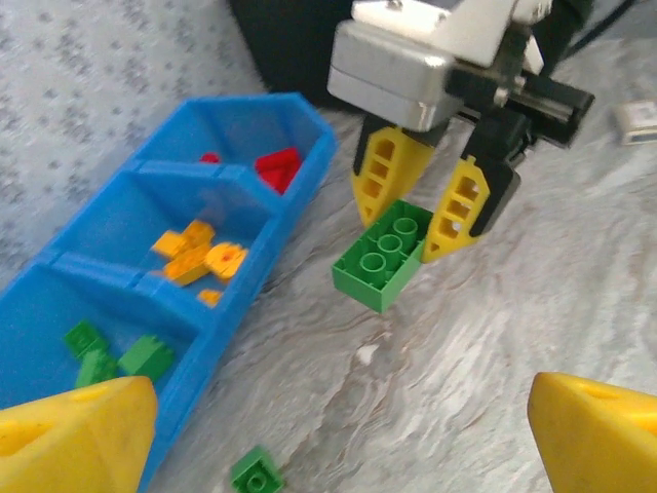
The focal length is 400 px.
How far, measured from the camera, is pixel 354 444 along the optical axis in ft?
1.128

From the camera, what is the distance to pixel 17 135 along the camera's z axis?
480mm

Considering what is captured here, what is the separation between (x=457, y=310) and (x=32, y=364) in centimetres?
47.3

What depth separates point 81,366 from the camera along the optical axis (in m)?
0.475

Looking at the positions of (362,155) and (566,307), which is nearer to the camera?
(362,155)

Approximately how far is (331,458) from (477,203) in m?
0.262

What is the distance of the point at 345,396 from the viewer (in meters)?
0.372

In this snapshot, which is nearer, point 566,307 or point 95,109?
point 566,307

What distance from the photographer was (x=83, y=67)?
52.6 centimetres

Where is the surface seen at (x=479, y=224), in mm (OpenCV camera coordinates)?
(70, -11, 192)

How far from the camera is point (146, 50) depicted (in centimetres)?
59.1

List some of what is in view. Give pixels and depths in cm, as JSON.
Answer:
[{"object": "divider", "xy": [226, 185], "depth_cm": 45.5}]

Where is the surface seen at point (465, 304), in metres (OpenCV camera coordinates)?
(0.130, 0.056, 0.396)

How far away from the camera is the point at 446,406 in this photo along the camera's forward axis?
34.3cm

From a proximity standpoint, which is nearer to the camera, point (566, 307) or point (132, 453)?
point (132, 453)

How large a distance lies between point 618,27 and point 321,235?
561mm

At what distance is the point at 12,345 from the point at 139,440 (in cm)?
47.0

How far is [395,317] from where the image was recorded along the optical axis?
408 millimetres
